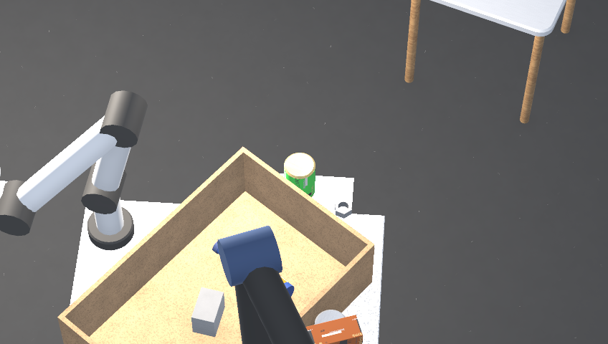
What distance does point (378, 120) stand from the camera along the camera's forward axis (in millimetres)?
5398

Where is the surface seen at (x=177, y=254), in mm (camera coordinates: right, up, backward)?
(-296, -192, -4131)

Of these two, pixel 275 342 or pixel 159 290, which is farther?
pixel 159 290

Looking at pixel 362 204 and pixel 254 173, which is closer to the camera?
pixel 254 173

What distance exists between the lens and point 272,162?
5.31m

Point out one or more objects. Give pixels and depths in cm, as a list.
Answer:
- can [301, 172]: 413.1 cm

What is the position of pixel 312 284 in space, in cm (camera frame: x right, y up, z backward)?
(1.9, -26.2, -408.8)

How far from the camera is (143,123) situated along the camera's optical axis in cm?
538.8

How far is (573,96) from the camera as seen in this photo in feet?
17.88

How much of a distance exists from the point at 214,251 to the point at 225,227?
0.09 m

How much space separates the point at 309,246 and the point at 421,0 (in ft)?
5.63

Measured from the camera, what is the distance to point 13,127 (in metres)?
5.38

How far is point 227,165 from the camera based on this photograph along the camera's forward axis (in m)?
4.07

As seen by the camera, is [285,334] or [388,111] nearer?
[285,334]

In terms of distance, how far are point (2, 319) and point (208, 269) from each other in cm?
112.0

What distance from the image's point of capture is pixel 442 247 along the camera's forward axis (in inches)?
202.69

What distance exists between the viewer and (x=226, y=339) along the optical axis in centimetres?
400.9

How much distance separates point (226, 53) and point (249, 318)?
7.716 ft
